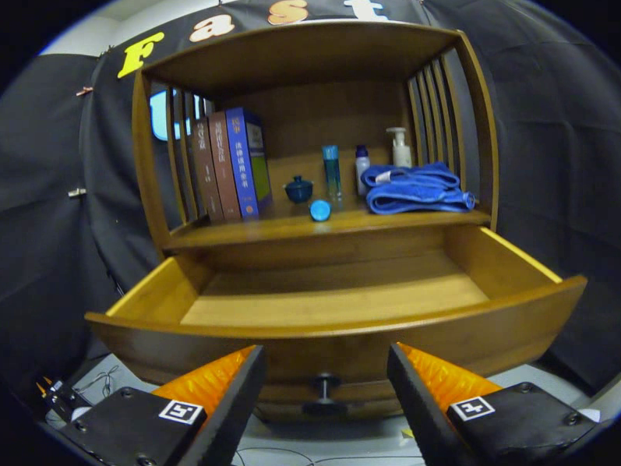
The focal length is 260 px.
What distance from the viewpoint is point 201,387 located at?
86 mm

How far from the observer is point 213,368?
105 mm

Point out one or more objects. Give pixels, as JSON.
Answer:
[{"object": "white pump bottle", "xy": [400, 148]}, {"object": "dark round knob", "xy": [325, 389]}, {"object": "countertop", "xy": [259, 231]}, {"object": "small white bottle", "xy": [361, 168]}, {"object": "tall teal bottle", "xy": [330, 172]}, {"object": "folded blue towel", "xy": [418, 188]}]

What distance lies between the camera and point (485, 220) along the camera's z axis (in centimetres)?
33.1

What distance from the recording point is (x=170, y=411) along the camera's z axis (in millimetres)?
56
